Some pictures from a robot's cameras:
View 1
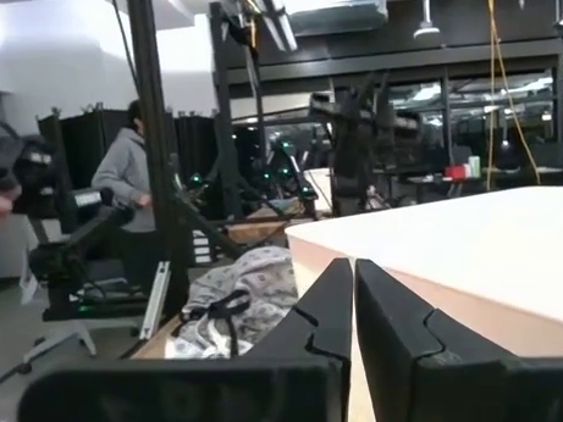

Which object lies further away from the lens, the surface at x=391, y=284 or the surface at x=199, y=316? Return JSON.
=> {"value": "surface at x=199, y=316"}
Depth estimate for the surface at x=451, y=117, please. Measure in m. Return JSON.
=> {"value_m": 4.46}
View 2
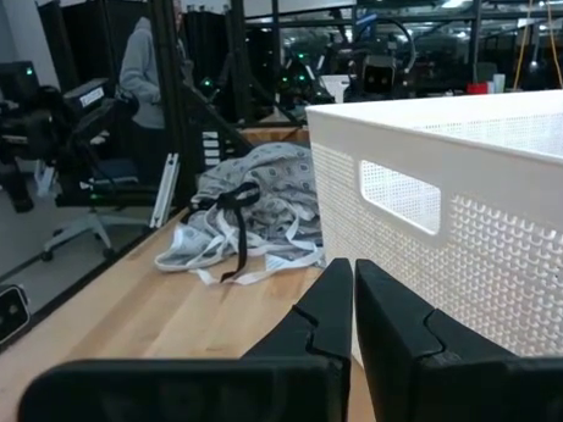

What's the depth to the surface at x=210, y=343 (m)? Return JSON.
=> {"value_m": 0.40}
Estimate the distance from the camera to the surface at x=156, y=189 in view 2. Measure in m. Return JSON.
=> {"value_m": 0.88}
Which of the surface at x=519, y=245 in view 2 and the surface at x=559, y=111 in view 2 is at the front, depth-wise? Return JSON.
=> {"value": "surface at x=519, y=245 in view 2"}
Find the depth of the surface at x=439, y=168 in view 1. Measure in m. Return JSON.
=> {"value_m": 4.54}
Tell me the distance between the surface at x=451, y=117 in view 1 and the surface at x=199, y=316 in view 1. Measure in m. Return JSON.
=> {"value_m": 4.55}
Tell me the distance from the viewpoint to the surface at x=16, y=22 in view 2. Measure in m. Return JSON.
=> {"value_m": 4.20}
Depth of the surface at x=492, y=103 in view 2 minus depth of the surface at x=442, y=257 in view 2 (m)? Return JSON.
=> {"value_m": 0.22}
